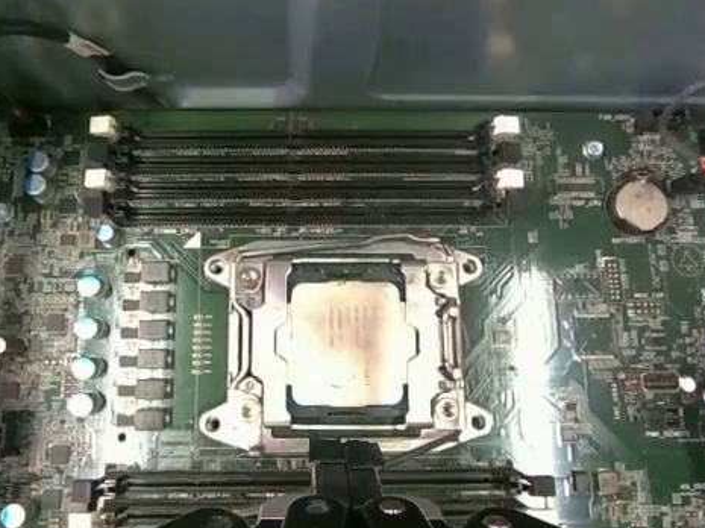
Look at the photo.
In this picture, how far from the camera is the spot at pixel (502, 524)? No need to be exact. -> 11 centimeters
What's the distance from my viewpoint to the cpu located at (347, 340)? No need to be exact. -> 22 centimeters
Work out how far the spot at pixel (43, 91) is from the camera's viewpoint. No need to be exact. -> 21 centimeters
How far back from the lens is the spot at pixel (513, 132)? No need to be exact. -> 22 centimeters
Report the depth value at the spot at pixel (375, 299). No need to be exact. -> 22 centimeters
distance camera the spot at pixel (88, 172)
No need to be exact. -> 21 centimeters
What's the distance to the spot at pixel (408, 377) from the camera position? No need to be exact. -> 22 centimeters
